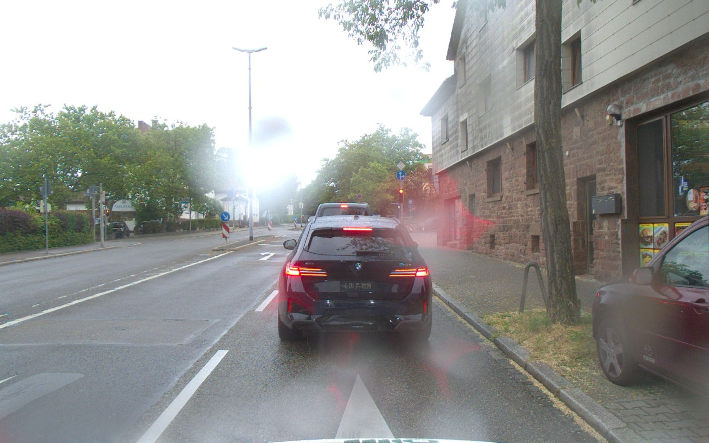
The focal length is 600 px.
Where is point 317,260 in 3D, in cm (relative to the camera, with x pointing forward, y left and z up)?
(660, 47, -45)

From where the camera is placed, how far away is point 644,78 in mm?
10553

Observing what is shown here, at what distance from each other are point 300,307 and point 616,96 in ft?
26.8

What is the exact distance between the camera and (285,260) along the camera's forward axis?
6577 millimetres

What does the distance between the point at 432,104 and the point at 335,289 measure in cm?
2138

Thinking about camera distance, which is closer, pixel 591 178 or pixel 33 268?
pixel 591 178

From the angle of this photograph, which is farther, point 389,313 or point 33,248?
point 33,248

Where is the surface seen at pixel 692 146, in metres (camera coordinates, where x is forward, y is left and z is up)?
(10.39, -5.78, 1.19)

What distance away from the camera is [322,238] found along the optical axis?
670 centimetres

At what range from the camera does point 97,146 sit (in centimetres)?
5613

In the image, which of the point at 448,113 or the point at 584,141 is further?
the point at 448,113

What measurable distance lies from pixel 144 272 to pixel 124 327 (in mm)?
8068

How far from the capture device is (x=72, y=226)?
108 ft

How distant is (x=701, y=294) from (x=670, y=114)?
23.1ft

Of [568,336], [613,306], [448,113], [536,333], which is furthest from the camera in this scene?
[448,113]

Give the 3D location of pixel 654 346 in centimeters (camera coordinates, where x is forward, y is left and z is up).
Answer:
(462, -228, -95)

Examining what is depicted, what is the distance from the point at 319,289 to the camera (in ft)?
21.7

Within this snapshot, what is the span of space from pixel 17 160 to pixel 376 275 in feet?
178

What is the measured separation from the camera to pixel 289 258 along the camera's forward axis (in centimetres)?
660

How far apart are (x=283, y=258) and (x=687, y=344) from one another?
13.2 ft

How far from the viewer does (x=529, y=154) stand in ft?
54.0

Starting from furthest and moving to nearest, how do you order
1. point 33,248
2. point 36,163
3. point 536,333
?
point 36,163 > point 33,248 > point 536,333

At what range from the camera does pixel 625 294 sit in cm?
504
